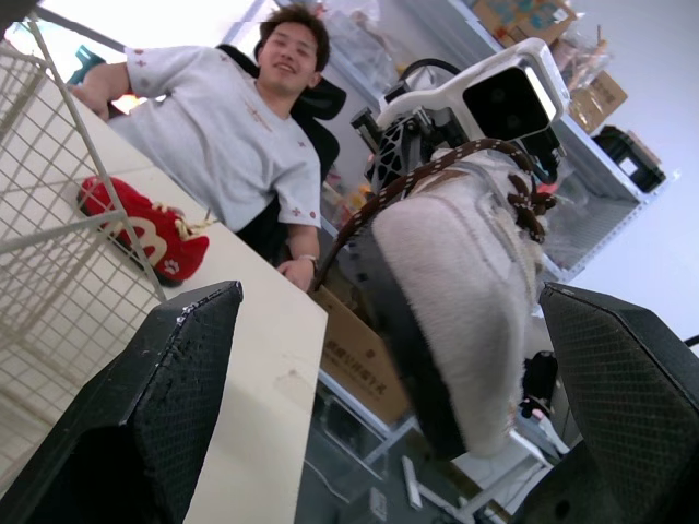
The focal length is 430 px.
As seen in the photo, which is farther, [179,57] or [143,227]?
[179,57]

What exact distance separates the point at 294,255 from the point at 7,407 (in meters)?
0.841

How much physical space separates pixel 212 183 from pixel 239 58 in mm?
345

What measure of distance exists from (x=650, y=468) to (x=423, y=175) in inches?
5.00

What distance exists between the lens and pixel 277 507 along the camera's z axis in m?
0.362

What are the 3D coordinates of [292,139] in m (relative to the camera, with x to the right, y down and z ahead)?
(-0.150, -0.299, 1.078)

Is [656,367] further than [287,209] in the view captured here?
No

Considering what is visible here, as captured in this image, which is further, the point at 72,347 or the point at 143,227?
the point at 143,227

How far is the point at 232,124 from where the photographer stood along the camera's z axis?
101.7 centimetres

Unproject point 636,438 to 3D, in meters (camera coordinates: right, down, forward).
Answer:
(0.045, 0.029, 0.067)

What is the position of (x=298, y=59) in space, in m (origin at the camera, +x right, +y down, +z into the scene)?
(-0.129, -0.478, 1.031)

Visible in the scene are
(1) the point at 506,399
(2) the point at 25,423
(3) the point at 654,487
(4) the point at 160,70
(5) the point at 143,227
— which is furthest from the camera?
(4) the point at 160,70

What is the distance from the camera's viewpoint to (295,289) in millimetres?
800

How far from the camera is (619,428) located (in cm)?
7.1

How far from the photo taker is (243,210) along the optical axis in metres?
1.062

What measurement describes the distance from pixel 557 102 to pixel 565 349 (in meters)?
0.167

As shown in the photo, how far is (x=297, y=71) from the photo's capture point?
3.406 feet

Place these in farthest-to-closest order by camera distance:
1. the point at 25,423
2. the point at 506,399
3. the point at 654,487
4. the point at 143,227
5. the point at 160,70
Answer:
1. the point at 160,70
2. the point at 143,227
3. the point at 25,423
4. the point at 506,399
5. the point at 654,487

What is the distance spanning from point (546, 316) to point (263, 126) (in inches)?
40.78

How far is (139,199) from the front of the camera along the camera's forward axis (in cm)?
48.3

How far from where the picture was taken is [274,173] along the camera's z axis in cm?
105.6

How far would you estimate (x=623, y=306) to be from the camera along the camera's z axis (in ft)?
0.253

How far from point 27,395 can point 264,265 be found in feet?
1.657
